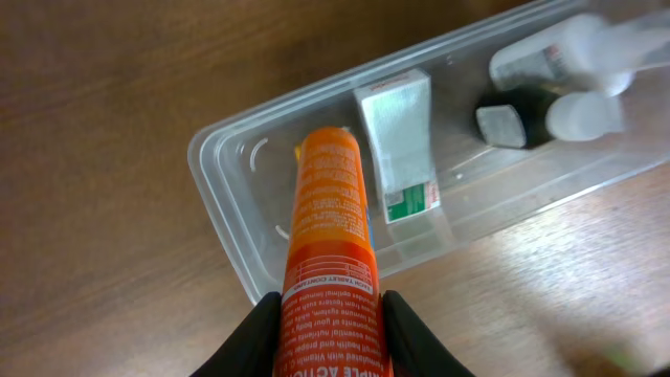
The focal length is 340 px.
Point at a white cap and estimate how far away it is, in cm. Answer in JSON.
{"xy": [584, 116], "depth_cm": 20.9}
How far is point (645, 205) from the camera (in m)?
0.35
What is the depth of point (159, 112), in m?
0.29
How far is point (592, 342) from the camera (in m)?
0.37
